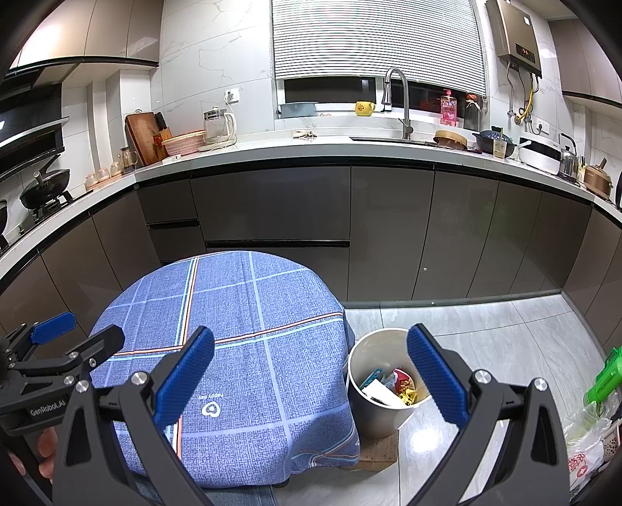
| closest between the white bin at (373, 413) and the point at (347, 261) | The white bin at (373, 413). |
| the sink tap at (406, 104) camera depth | 105.1 cm. |
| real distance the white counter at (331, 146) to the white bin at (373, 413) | 80.9 cm. |
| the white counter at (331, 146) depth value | 78.9 cm. |
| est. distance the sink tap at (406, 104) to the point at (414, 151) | 56.9 cm. |
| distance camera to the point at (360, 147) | 77.9 cm. |
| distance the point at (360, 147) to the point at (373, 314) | 79.8 cm. |
